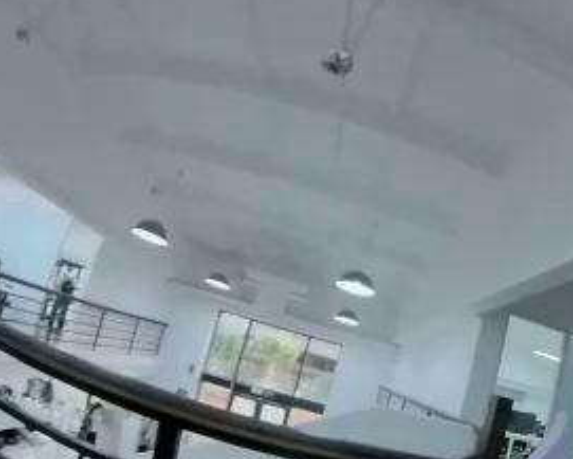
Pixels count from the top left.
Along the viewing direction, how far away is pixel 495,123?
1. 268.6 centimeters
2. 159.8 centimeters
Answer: 1
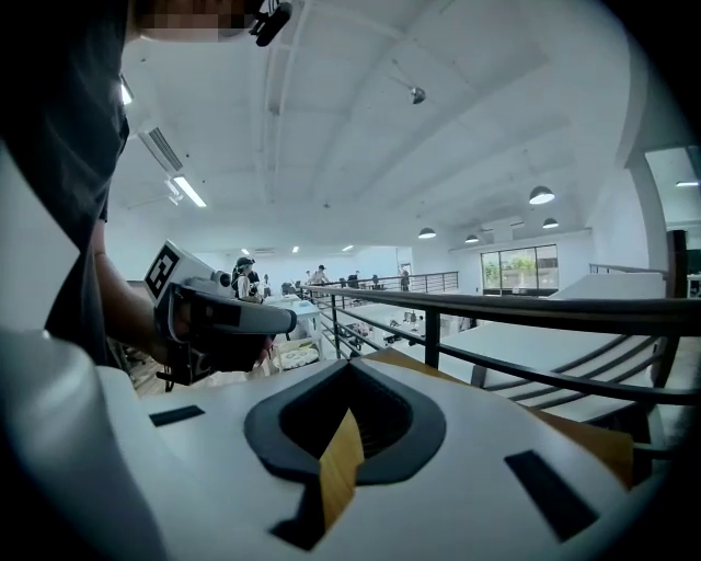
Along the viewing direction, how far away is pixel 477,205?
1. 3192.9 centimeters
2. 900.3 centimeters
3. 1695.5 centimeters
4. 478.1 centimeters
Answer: 4
